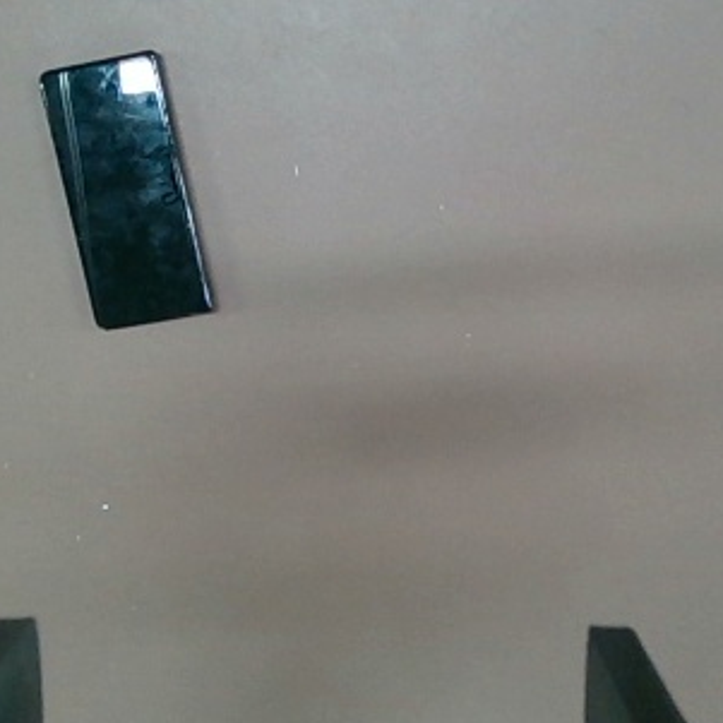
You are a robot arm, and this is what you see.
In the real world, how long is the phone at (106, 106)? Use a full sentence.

Along its longest axis, the phone at (106, 106) measures 15.8 cm.

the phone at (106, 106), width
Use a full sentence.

The phone at (106, 106) measures 7.2 cm across.

